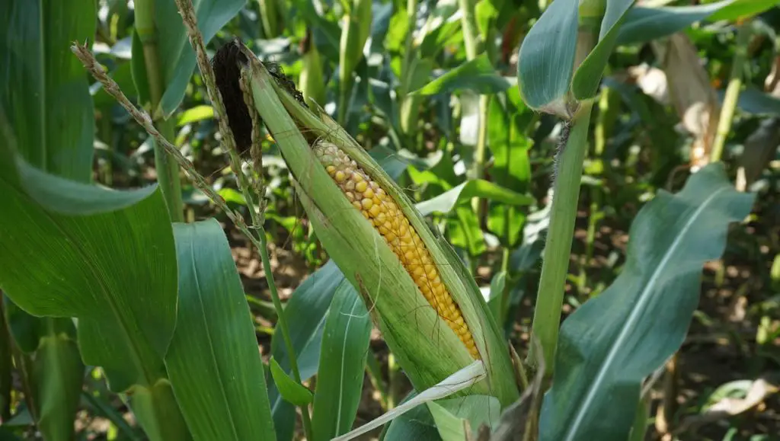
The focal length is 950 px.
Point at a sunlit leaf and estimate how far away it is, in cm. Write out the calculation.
Position in the image: (342, 365)
Edges: (330, 438), (351, 285)
Apparent size = sqrt((351 - 330)^2 + (438 - 285)^2) = 154 px
True size ≈ 11.0 cm
Depth = focal length * true size / apparent size = 950 * 11.0 / 154 = 67.9 cm
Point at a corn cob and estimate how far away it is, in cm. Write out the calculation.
Position in the image: (394, 234)
Edges: (324, 141), (478, 358)
Apparent size = sqrt((478 - 324)^2 + (358 - 141)^2) = 266 px
True size ≈ 16.1 cm
Depth = focal length * true size / apparent size = 950 * 16.1 / 266 = 57.5 cm
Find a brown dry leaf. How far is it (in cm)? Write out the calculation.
Position in the image: (689, 94)
Edges: (674, 34), (708, 161)
Apparent size = sqrt((708 - 674)^2 + (161 - 34)^2) = 131 px
True size ≈ 15.2 cm
Depth = focal length * true size / apparent size = 950 * 15.2 / 131 = 110.2 cm
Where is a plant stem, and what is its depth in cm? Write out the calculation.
Position in the image: (559, 240)
Edges: (545, 373), (585, 101)
Apparent size = sqrt((585 - 545)^2 + (373 - 101)^2) = 275 px
True size ≈ 16.7 cm
Depth = focal length * true size / apparent size = 950 * 16.7 / 275 = 57.7 cm
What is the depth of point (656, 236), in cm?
75.7
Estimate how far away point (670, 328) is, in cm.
65.9
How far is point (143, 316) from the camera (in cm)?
62.3
